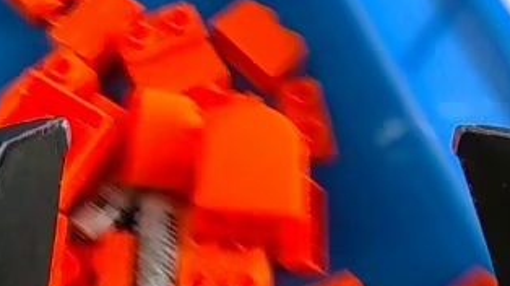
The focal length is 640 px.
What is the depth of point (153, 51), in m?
0.224
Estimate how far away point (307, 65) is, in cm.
24.3
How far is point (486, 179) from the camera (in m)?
0.093
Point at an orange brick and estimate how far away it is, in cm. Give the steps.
Position in the image: (254, 43)
Endpoints: (222, 11), (289, 72)
Size in the image = √((289 - 222)² + (72 - 11)²) = 91 px
True size ≈ 3.4 cm
Depth = focal length × true size / size in the image = 640 × 3.4 / 91 = 23.9 cm
